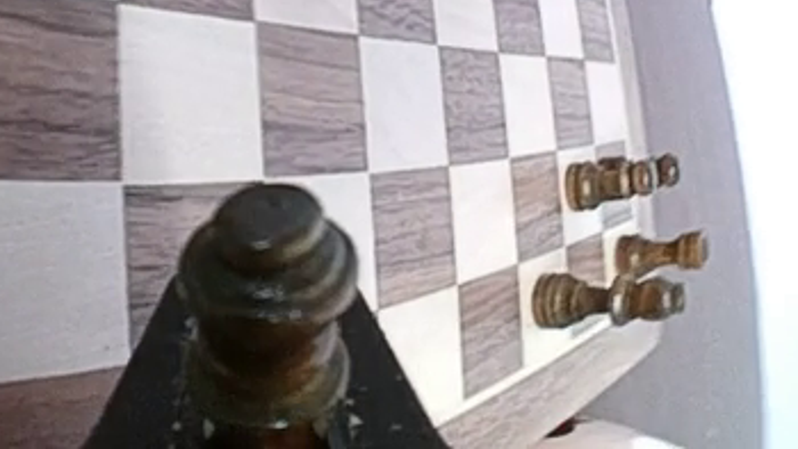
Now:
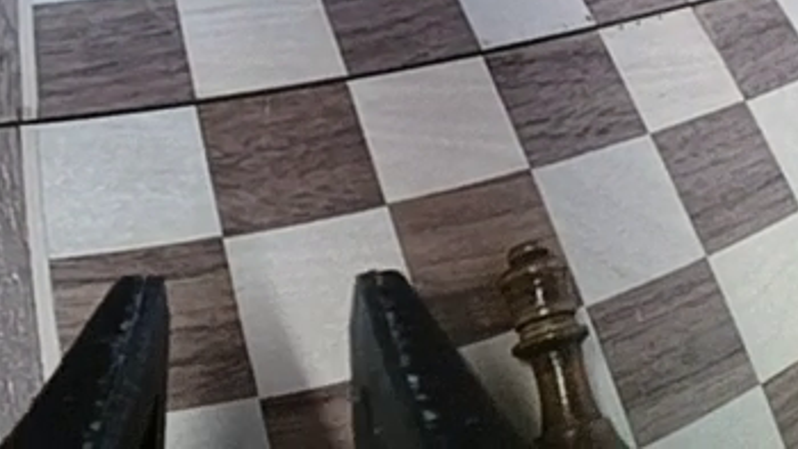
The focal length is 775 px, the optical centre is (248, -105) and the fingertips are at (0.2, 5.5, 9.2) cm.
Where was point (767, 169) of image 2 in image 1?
[497, 115]
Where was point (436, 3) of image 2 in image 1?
out of view
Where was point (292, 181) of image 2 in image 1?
out of view
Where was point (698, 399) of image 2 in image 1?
[420, 282]
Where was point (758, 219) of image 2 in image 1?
[483, 152]
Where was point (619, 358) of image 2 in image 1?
[381, 227]
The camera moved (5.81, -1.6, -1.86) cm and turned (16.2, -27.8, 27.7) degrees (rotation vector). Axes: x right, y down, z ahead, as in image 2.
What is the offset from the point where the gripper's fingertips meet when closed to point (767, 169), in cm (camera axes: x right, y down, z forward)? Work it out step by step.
In image 1: (497, 115)
Lens distortion: too large to triangulate
Depth ≈ 13.7 cm
Right of the camera ≈ 11.5 cm
Down from the camera ≈ 6.1 cm
Offset = (right, down, depth) - fingertips = (11.5, 6.1, 13.7) - (0.2, 5.5, 9.2) = (11.3, 0.6, 4.5) cm
Between the fingers? no
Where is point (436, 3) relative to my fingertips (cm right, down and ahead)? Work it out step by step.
In image 1: out of view, so can't triangulate
Depth ≈ 16.6 cm
Right of the camera = (x - centre x) * depth / focal length = (436 - 248) * 16.6 / 775 = 4.0 cm
Down from the camera = (y - centre y) * depth / focal length = (3 - (-105)) * 16.6 / 775 = 2.3 cm
Offset = (right, down, depth) - fingertips = (4.0, 2.3, 16.6) - (0.2, 5.5, 9.2) = (3.8, -3.2, 7.4) cm
Between the fingers? no
